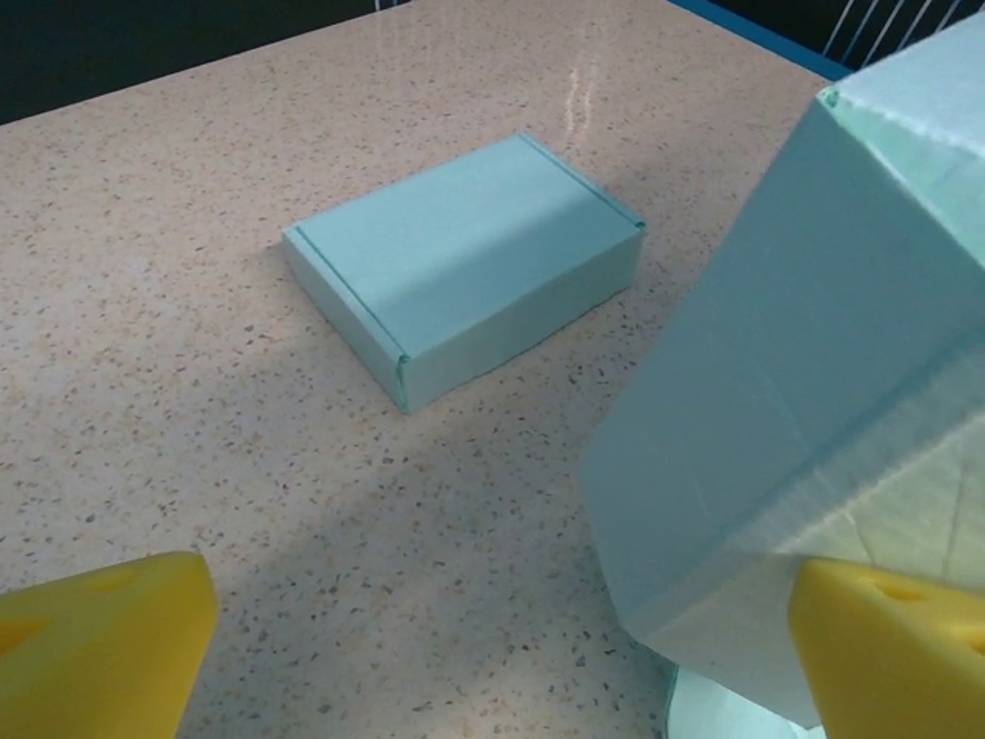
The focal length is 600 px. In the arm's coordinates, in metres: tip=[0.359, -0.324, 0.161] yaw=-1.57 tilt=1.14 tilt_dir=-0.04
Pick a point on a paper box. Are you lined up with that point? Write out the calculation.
Paper box: pixel (770, 417)
Spot straight below the gripper: (466, 725)
Gap right in the picture ≈ 0.039 m
Gap up in the picture ≈ 0.020 m
Picture right, in the arm's axes = (cos(yaw), sin(yaw)) = (cos(-1.57), sin(-1.57)) = (0.001, -1.000)
Picture up, in the arm's axes = (-sin(yaw), cos(yaw)) = (1.000, 0.001)
Move = gap right × picture right + gap up × picture up = 0.039 × (0.001, -1.000) + 0.020 × (1.000, 0.001) = (0.020, -0.039) m
New position = tip + move = (0.359, -0.324) + (0.020, -0.039) = (0.379, -0.363) m
Length of the move = √(0.020² + (-0.039)²) = 0.044 m
Lined up (within 0.02 m)? 0.044 ≥ 0.02, so no
